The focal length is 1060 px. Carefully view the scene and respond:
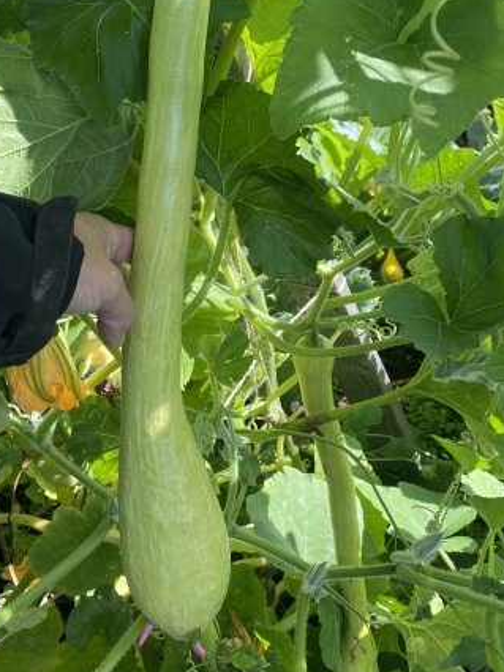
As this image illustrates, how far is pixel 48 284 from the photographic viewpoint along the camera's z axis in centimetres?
61

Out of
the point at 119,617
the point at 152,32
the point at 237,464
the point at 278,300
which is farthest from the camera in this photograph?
the point at 278,300

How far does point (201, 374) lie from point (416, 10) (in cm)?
63

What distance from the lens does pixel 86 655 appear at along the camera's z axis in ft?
3.69

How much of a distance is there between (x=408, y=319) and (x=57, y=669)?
616mm

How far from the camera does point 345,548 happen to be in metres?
0.98

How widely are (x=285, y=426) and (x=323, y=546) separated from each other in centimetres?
12

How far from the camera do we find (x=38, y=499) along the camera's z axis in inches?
53.9

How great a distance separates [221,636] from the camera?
1.01 metres

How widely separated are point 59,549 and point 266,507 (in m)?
0.19

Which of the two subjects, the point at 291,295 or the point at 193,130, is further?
the point at 291,295

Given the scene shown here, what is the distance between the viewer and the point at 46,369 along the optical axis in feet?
3.38

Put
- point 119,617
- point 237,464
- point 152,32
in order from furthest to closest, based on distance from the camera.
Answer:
1. point 119,617
2. point 237,464
3. point 152,32

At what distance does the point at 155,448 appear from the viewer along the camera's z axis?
2.16ft

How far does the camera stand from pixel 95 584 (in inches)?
39.4

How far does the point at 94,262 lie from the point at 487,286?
0.88 feet

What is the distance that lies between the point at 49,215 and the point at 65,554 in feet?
1.49

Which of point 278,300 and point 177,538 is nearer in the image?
point 177,538

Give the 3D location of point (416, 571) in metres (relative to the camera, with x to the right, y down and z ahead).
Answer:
(0.11, 0.16, 0.76)

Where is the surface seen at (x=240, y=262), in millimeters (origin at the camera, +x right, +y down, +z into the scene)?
(-10, -68, 976)

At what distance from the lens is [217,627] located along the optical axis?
93 cm

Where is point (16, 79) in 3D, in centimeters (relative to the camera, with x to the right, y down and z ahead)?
(-16, -17, 70)

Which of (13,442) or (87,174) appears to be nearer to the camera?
(87,174)
